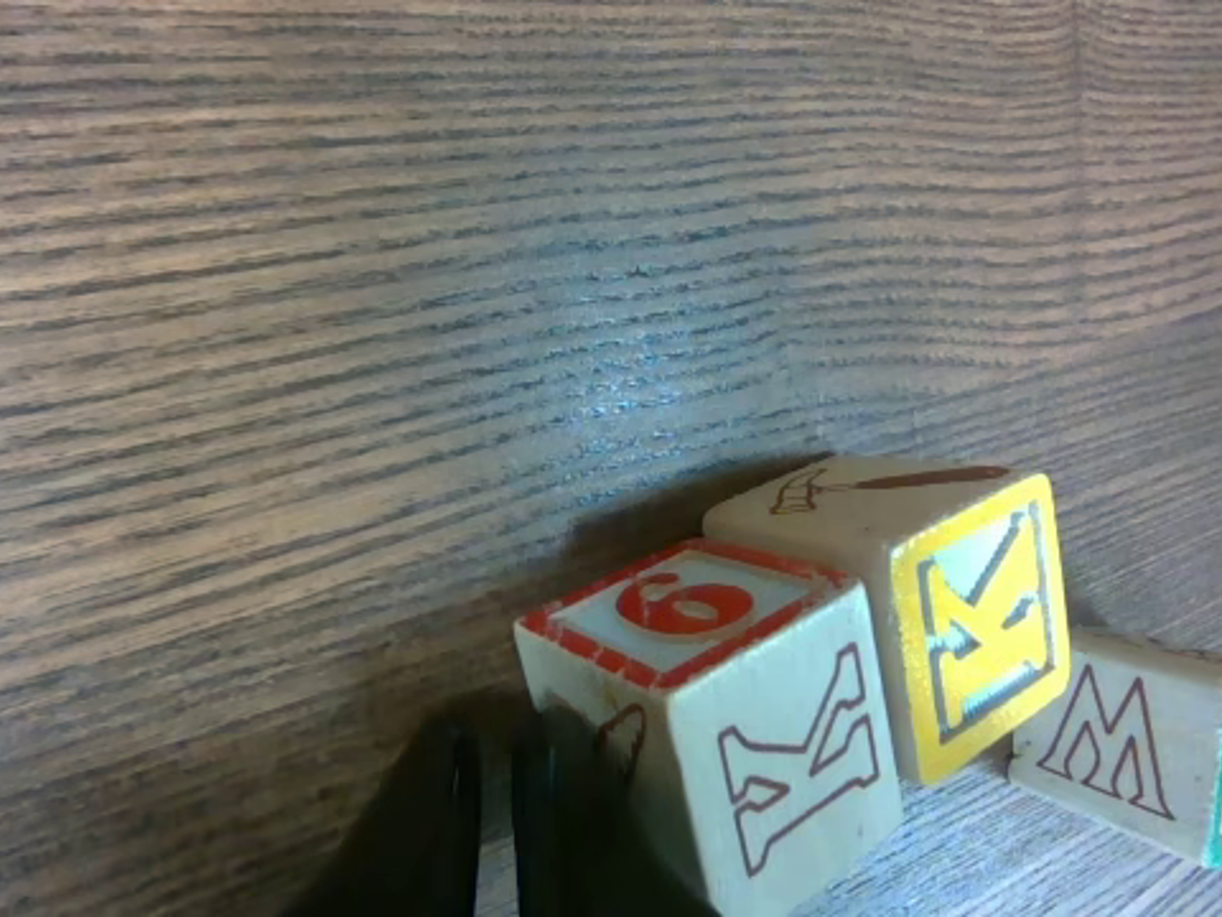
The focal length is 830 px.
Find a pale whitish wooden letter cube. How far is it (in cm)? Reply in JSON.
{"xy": [709, 653], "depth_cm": 8.1}
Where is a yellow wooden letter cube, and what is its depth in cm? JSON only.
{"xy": [935, 531], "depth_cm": 9.1}
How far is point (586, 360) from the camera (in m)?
0.105
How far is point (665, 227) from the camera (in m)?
0.109
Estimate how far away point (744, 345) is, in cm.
11.6
